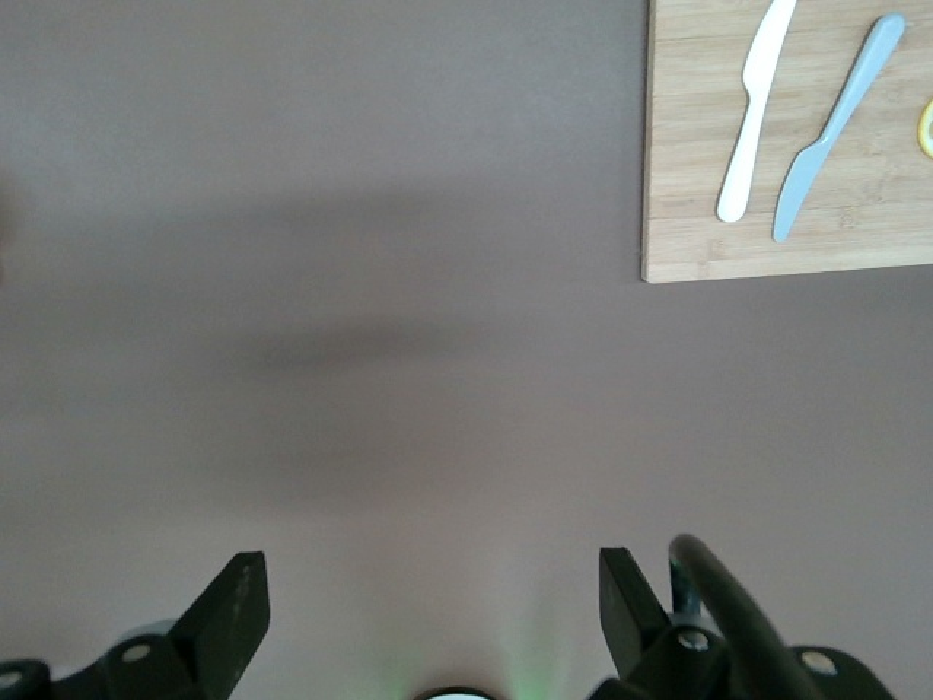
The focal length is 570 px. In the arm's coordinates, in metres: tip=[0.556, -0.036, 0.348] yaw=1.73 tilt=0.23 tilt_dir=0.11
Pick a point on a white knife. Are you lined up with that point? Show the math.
White knife: at (760, 72)
Going straight down, the gripper lands at: (457, 285)
Error right in the image ≈ 0.235 m
Error up in the image ≈ 0.166 m
Image right, in the arm's axes = (cos(yaw), sin(yaw)) = (cos(1.73), sin(1.73)) = (-0.159, 0.987)
Image up, in the arm's axes = (-sin(yaw), cos(yaw)) = (-0.987, -0.159)
Move = error right × image right + error up × image up = 0.235 × (-0.159, 0.987) + 0.166 × (-0.987, -0.159) = (-0.201, 0.206) m
Goal = tip + move = (0.556, -0.036) + (-0.201, 0.206) = (0.355, 0.170) m
Length of the move = √((-0.201)² + 0.206²) = 0.288 m
Lined up (within 0.02 m)? 0.288 ≥ 0.02, so no
